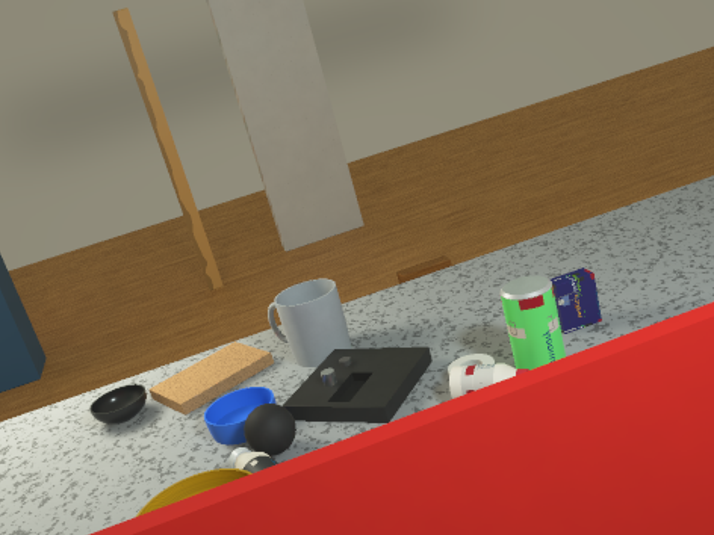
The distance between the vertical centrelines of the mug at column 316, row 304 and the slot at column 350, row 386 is 19.3 centimeters.
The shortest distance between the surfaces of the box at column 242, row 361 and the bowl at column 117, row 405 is 1.1 centimeters.
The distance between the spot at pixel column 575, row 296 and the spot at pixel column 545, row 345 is 13.9 centimeters.
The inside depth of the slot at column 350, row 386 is 1.4 centimeters.
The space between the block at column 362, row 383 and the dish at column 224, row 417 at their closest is 1.2 centimeters.
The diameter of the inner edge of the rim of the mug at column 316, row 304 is 9.5 centimeters.
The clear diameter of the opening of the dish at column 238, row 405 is 9.6 centimeters.
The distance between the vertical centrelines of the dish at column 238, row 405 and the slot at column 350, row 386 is 15.9 centimeters.
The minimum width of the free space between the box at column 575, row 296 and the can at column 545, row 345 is 6.3 centimeters.
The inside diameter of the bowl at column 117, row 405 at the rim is 8.4 centimeters.
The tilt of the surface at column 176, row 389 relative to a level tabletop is 0 deg.
